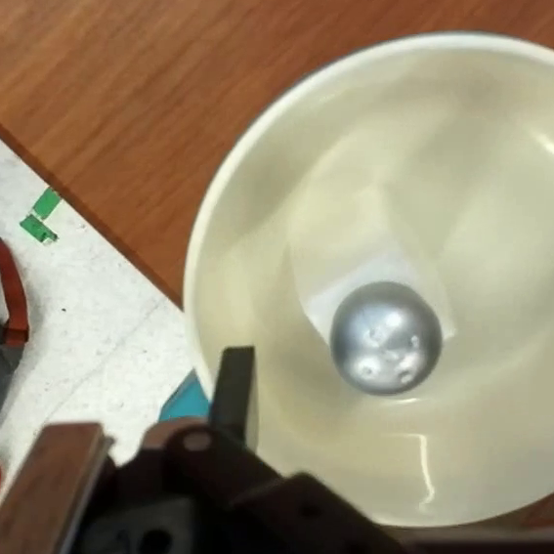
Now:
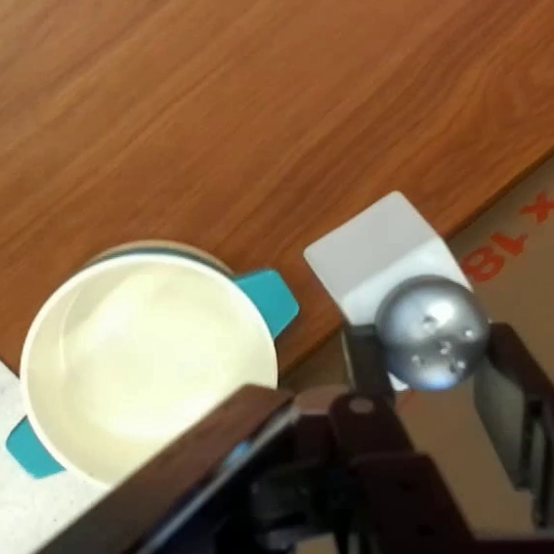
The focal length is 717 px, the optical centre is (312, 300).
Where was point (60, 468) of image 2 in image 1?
hidden
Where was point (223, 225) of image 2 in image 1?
[543, 15]
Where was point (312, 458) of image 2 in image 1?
on the gripper
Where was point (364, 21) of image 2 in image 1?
out of view
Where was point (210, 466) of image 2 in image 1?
on the gripper
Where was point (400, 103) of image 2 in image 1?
out of view
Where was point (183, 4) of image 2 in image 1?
out of view
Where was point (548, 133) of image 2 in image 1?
out of view
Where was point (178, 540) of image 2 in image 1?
on the gripper
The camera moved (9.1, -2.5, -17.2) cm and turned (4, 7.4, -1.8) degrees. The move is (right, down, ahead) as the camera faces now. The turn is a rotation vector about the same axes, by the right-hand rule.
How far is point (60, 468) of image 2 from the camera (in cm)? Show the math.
Same point in image 1: hidden, so can't triangulate
Estimated depth ≈ 37.4 cm
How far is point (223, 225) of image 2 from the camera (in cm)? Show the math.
Same point in image 1: (543, 15)
Lens distortion: small
Corrected for the turn = (543, 15) rotated by (-4, -7.4, 1.8) degrees = (448, 85)
Disparity in x = 448 − 223 = 225 px
Pixels from centre = 448 − 312 = 136 px
Depth = (focal length × move right − pixels from centre × move ahead) / disparity = (717 × 9.1 − 136 × (-17.2)) / 225 = (6524.7 − (-2339.2)) / 225 = 8863.9 / 225 = 39.4 cm
